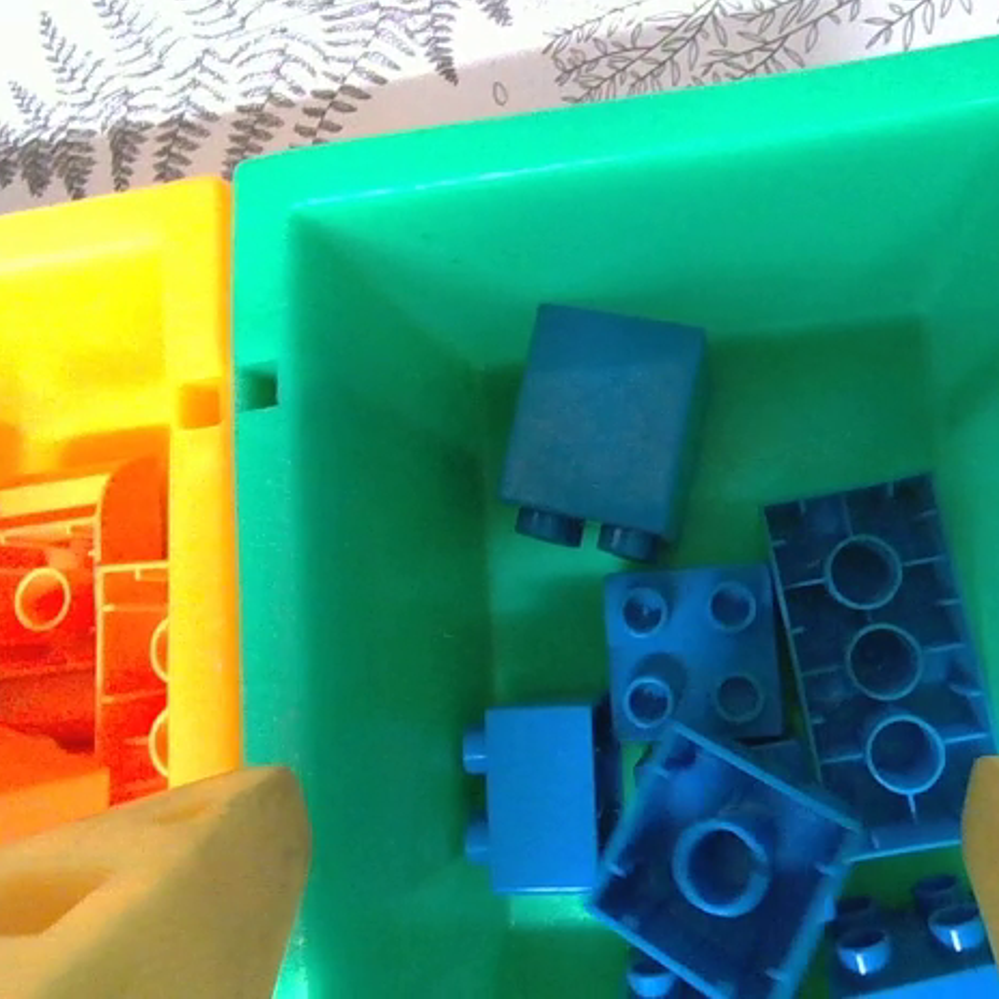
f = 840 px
1. Suppose the green bin at pixel <683, 203> moved straight down the image without any sideways drift. Would it end up in the left half of the frame?
Options: yes | no
no
2. Hooking the green bin at pixel <683, 203> and towing it rightward across the picture would take it which way, away from the centre or toward the centre?
Options: away from the centre | toward the centre
away from the centre
